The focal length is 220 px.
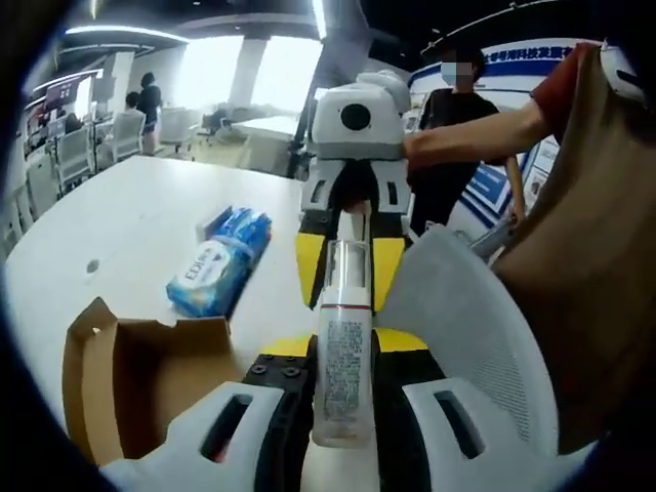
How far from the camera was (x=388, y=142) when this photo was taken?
162 millimetres

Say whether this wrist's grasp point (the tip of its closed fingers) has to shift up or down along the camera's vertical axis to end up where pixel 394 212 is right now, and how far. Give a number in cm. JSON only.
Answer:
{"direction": "up", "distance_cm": 6.8}

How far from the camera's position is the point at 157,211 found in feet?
1.465

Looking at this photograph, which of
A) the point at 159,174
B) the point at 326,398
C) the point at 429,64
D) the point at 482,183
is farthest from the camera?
the point at 429,64

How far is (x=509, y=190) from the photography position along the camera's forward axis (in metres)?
1.157

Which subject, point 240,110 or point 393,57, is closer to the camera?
point 393,57

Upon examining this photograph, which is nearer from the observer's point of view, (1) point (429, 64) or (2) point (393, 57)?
(1) point (429, 64)

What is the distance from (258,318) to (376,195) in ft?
0.910

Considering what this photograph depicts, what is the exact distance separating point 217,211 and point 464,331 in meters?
0.514

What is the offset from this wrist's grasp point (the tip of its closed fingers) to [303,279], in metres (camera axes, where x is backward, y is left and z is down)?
(-0.009, 0.018, -0.024)

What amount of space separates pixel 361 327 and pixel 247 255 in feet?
1.064

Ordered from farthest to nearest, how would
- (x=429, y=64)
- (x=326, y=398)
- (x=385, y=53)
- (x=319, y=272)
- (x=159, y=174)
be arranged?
1. (x=385, y=53)
2. (x=429, y=64)
3. (x=159, y=174)
4. (x=319, y=272)
5. (x=326, y=398)

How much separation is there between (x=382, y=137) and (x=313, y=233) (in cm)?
9.4

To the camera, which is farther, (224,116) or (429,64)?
(224,116)

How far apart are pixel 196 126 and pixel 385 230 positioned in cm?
417.3

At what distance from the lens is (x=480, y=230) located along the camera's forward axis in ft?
4.674

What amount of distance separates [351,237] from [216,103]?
5.038 meters

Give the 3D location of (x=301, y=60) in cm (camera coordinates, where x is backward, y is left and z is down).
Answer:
(-342.6, 74.8, -372.2)

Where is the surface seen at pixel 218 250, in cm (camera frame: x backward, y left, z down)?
(-32.1, 19.6, 2.2)

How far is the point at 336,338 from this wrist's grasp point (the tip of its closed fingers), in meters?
0.024

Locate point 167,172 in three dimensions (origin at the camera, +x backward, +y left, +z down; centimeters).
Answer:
(-64.6, 68.1, -25.9)

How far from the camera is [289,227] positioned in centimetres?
57.1

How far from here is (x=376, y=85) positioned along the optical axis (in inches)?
5.95

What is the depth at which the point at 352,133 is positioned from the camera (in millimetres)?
158

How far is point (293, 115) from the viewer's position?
4.096m

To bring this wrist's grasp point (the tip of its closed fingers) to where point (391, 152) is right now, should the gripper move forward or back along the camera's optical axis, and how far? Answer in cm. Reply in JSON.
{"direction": "forward", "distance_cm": 4.6}

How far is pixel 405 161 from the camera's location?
17.8cm
